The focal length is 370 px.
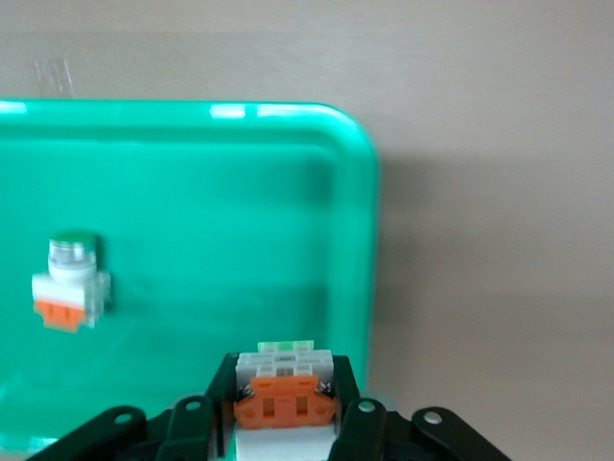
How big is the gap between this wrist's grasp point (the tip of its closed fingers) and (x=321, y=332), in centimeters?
10.6

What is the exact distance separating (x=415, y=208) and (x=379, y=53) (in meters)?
0.095

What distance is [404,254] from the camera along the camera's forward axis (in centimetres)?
24.7

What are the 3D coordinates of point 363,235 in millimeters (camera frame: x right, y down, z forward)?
(31, 1, 214)

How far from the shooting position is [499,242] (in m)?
0.239

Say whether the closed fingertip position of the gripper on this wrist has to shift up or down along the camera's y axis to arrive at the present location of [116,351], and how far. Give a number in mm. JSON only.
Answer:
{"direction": "down", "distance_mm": 29}

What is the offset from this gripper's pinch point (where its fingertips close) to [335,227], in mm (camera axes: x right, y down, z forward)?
(27, -67, 80)

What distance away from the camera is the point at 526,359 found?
0.261 metres

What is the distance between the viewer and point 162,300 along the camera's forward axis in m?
0.272

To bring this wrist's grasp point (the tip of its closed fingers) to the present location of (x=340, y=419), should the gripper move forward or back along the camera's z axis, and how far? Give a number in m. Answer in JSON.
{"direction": "back", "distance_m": 0.044}

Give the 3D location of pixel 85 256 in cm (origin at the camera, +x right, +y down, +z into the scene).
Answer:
(-14.9, 1.5, 24.6)

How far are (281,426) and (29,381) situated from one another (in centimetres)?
28.3

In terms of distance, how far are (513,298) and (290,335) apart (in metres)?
0.157

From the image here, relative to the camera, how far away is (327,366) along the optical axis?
0.139m

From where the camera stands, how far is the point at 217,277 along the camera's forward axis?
0.862 feet

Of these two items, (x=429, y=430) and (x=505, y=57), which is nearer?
(x=429, y=430)

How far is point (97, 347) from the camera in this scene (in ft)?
0.948

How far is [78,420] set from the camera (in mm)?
301

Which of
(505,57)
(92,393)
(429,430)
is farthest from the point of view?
(92,393)

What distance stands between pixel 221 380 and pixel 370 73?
0.594 ft

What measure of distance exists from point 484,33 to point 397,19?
0.159 ft

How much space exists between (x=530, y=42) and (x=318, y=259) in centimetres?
17.7

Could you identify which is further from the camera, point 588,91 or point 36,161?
point 36,161

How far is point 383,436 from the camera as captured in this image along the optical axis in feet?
0.337

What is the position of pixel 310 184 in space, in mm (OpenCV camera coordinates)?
(0, -32, 238)

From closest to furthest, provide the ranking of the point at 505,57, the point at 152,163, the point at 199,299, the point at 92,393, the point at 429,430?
the point at 429,430, the point at 505,57, the point at 152,163, the point at 199,299, the point at 92,393

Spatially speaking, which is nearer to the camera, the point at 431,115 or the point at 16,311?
the point at 431,115
